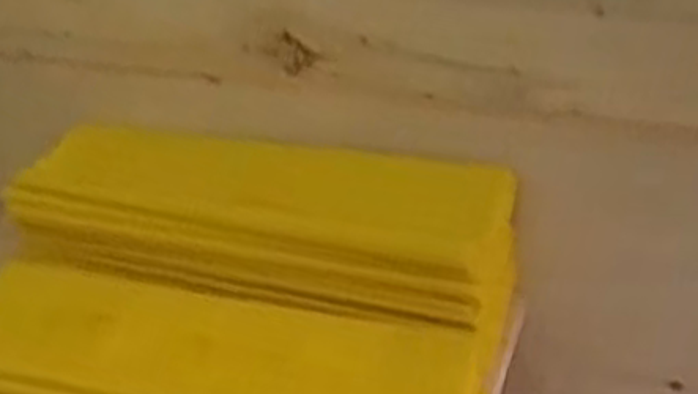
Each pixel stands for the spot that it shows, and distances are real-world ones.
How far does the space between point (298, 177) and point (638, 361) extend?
33.2 cm

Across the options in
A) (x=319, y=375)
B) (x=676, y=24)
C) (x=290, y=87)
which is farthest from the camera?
(x=290, y=87)

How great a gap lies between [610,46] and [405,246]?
21.3 centimetres

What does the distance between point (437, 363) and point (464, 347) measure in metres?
0.029

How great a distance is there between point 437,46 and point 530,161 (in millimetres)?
115

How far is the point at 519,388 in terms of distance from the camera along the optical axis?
97.7 centimetres

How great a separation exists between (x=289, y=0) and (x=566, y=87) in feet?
0.732

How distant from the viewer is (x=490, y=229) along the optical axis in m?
0.834

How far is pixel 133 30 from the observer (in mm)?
968

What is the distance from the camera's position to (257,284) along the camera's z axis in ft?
2.723

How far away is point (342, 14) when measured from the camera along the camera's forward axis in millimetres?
890

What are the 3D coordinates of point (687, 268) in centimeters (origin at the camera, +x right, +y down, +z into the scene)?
(26.1, 5.6, 90.3)

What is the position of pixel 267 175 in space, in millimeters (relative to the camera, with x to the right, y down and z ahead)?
(-59, -15, 823)

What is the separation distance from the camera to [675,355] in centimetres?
93.2

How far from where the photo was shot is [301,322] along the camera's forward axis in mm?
812

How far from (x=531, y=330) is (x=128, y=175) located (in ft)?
1.165

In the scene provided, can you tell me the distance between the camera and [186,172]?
2.759ft

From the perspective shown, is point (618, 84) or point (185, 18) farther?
point (185, 18)

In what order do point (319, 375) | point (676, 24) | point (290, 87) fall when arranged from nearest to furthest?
point (319, 375), point (676, 24), point (290, 87)

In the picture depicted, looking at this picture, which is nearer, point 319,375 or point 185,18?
point 319,375

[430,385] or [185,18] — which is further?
[185,18]

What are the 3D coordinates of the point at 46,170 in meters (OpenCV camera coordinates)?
(-0.232, -0.020, 0.865)

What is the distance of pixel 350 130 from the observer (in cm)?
93.5
